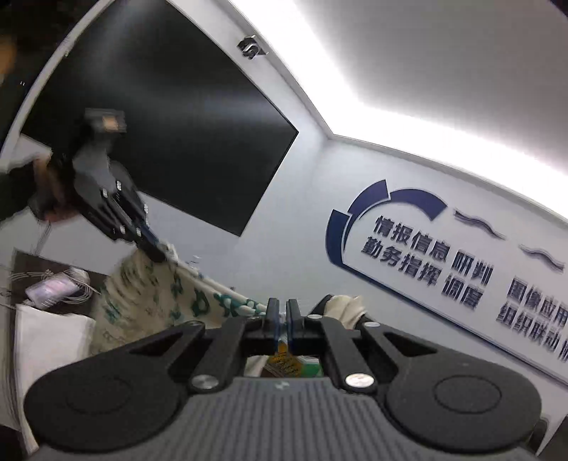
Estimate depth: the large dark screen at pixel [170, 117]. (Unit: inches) 71 in
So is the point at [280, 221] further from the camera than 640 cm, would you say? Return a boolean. false
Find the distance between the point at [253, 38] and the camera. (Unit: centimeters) 179 cm
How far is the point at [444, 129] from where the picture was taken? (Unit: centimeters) 231 cm
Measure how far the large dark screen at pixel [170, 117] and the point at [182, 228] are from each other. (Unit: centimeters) 102 cm
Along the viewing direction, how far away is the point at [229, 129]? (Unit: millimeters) 2288 mm
